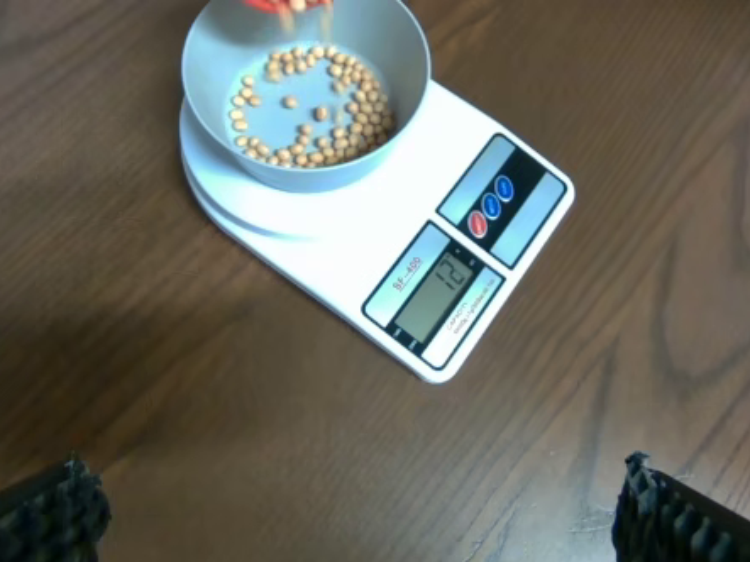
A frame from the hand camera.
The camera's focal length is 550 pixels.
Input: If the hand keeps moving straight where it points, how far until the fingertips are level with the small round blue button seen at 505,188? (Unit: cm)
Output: Approx. 25.1 centimetres.
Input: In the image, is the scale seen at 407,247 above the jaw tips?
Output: Yep.
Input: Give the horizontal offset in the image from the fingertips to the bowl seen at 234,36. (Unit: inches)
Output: 2.7 inches to the left, roughly.
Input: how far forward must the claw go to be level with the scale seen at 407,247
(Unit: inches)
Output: About 8.6 inches, forward only.
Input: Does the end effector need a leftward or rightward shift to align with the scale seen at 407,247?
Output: Right, that's it.
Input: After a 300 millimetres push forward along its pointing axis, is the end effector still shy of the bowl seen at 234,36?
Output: nope
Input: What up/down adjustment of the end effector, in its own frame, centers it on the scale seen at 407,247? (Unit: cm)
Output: Go 3.5 centimetres down.
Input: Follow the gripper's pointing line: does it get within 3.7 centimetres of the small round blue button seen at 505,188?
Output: nope
